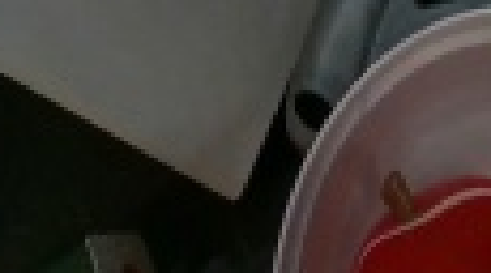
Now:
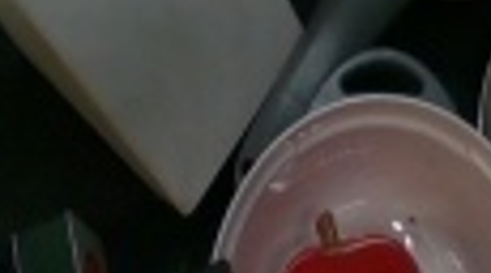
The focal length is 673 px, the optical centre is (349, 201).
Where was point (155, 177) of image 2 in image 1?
[187, 172]
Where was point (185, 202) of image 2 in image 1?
[231, 187]
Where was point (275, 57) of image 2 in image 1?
out of view
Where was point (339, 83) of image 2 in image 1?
out of view
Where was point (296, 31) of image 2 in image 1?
out of view
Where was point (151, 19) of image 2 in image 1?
out of view
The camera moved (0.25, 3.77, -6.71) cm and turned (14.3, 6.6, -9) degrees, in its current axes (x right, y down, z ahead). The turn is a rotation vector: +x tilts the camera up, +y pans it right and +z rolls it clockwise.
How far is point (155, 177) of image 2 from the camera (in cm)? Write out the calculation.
Match in image 1: (187, 172)
Lens distortion: small, but non-square pixels can throw off triangulation
Depth by eye ≈ 24.5 cm
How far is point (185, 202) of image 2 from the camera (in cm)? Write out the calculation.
Match in image 1: (231, 187)
Lens distortion: small
Corrected for the turn = (231, 187) rotated by (-14.3, -6.6, 9) degrees = (135, 333)
Shift in y = 333 - 202 = 131 px
Pixels from centre = 333 - 201 = 132 px
Depth = (focal length * move down - pixels from centre * move ahead) / shift = (673 * 3.77 - 132 * (-6.71)) / 131 = (2537.21 - (-885.72)) / 131 = 3422.93 / 131 = 26.1 cm
